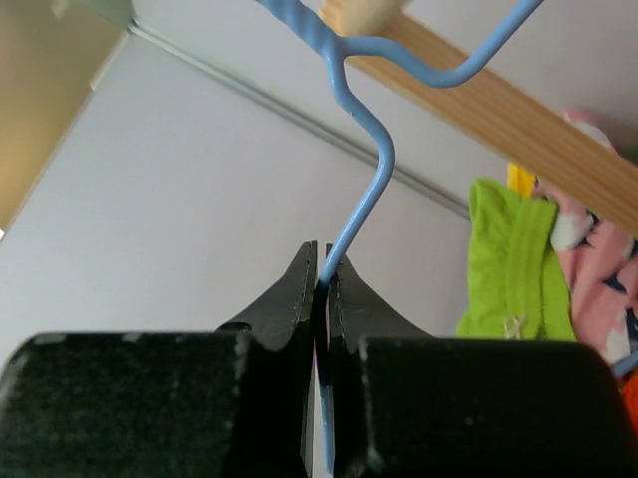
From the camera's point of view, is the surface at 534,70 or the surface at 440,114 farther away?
The surface at 534,70
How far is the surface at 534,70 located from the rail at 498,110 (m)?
0.300 m
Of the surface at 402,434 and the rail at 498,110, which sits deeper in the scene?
The rail at 498,110
